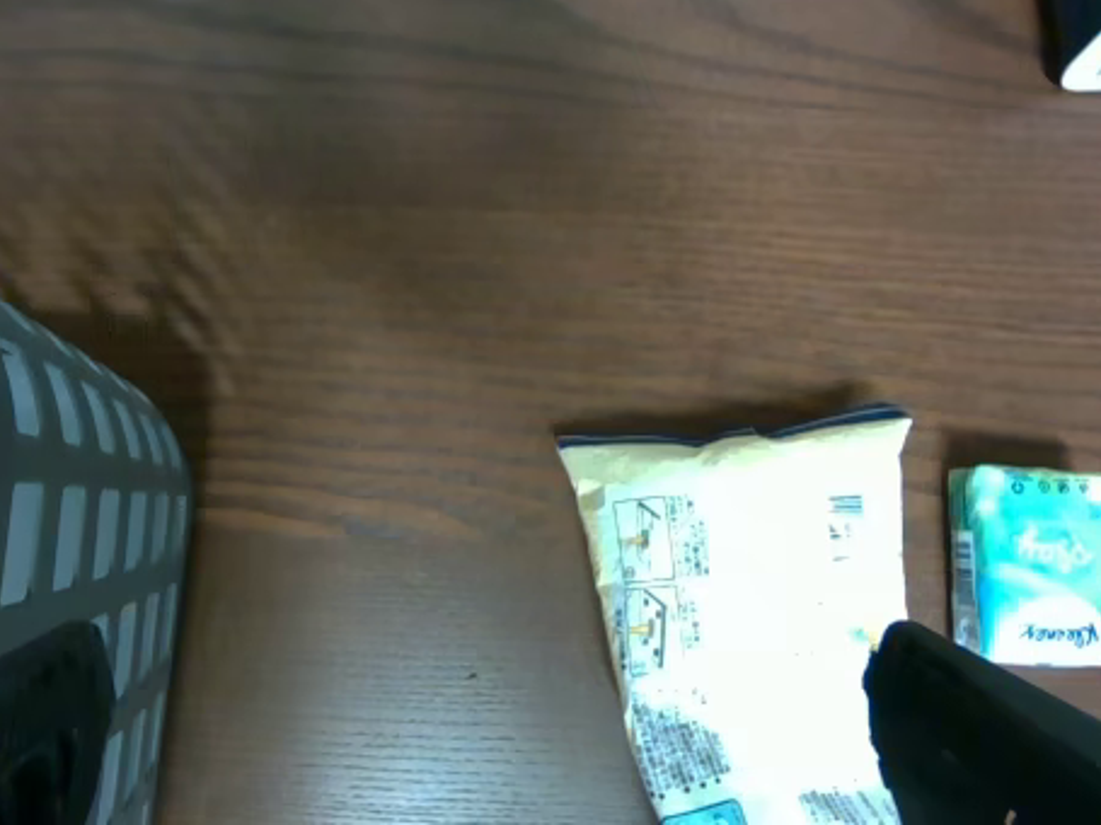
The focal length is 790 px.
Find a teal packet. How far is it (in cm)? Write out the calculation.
Location: (1034, 596)
Opposite edges: (1031, 469), (1036, 665)
Span in the image = √((1036 − 1031)² + (665 − 469)²) = 196 px
True span ≈ 7.3 cm
Distance from the camera = focal length × true span / span in the image = 790 × 7.3 / 196 = 29.4 cm
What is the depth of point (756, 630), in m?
0.281
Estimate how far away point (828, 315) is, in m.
0.337
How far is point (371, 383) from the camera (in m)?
0.331
